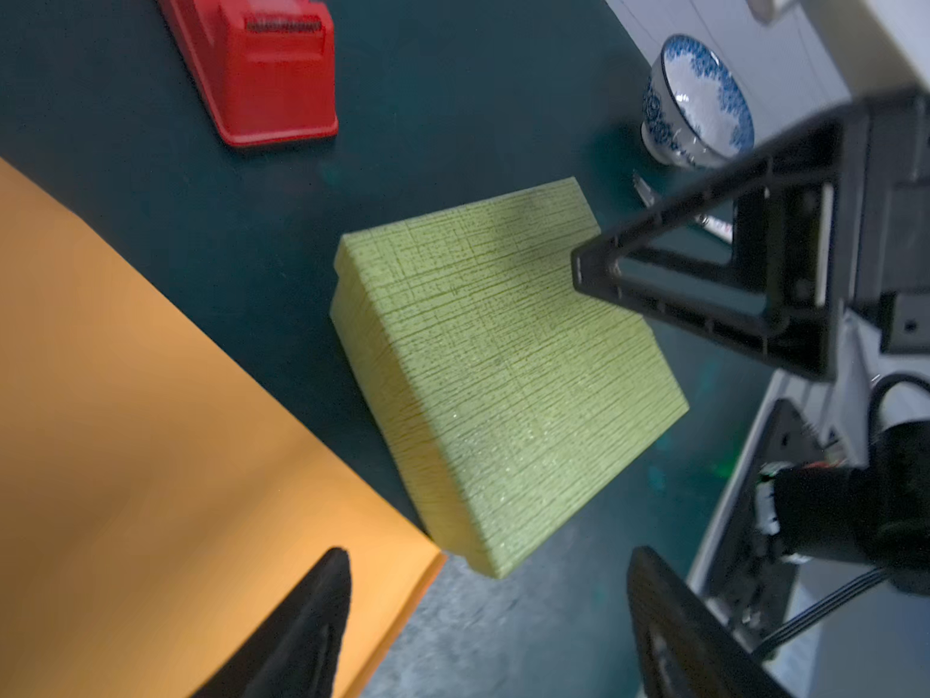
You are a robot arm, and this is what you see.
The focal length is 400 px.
**Question:** Vertically, in the gripper's view, how far is the red tape dispenser from the jaws' center line?
[A] down: 117 millimetres
[B] up: 117 millimetres
**Answer:** B

**Question:** Are my fingertips within 72 millimetres of the orange paper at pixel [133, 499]?
[A] No
[B] Yes
**Answer:** A

**Question:** Along the approach vector, what's the offset from the TCP to the red tape dispenser?
[A] 88 millimetres
[B] 146 millimetres
**Answer:** B

**Question:** How far left or right of the fingertips is the red tape dispenser?
[A] left: 96 millimetres
[B] right: 96 millimetres
**Answer:** A

